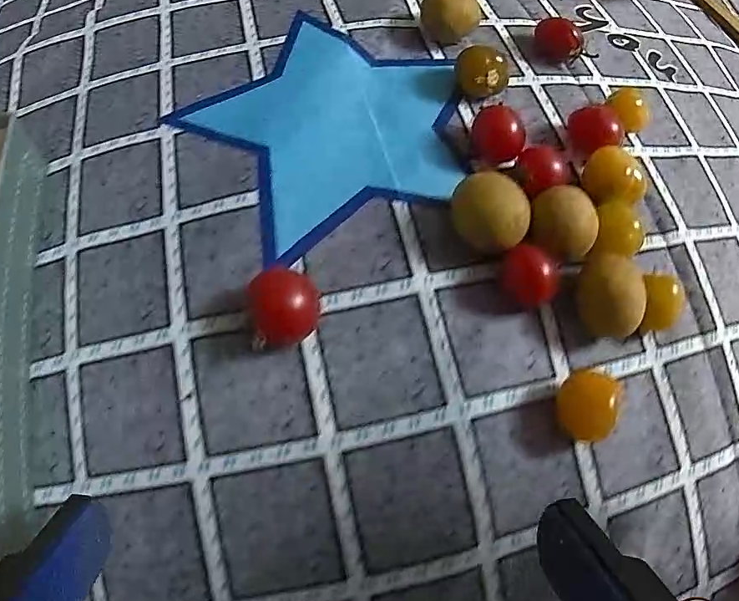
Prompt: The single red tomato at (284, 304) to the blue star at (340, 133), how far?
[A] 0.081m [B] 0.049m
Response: A

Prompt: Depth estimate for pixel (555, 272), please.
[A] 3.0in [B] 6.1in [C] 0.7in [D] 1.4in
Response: B

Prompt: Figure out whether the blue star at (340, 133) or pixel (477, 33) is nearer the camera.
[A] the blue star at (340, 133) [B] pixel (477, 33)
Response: A

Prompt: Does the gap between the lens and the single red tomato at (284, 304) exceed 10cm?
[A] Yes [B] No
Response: A

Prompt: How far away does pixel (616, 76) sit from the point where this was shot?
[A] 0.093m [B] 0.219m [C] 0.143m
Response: B

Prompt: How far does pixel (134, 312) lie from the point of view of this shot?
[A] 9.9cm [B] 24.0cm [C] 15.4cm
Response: C

